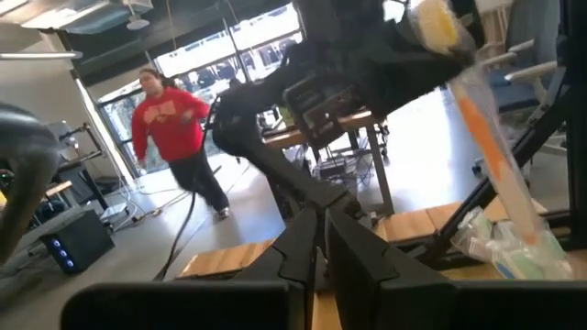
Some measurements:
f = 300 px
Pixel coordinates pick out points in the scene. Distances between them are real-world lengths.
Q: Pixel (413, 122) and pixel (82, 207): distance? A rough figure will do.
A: 4.4 metres
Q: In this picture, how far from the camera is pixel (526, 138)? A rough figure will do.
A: 0.4 metres
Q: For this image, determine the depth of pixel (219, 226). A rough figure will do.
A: 2.9 metres
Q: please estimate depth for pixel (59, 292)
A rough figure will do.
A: 2.7 metres
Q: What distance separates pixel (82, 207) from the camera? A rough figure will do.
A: 3.5 metres
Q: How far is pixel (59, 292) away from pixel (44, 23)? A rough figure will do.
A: 3.5 metres
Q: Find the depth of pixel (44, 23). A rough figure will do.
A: 4.0 metres
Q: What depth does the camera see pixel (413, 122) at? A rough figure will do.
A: 4.1 metres
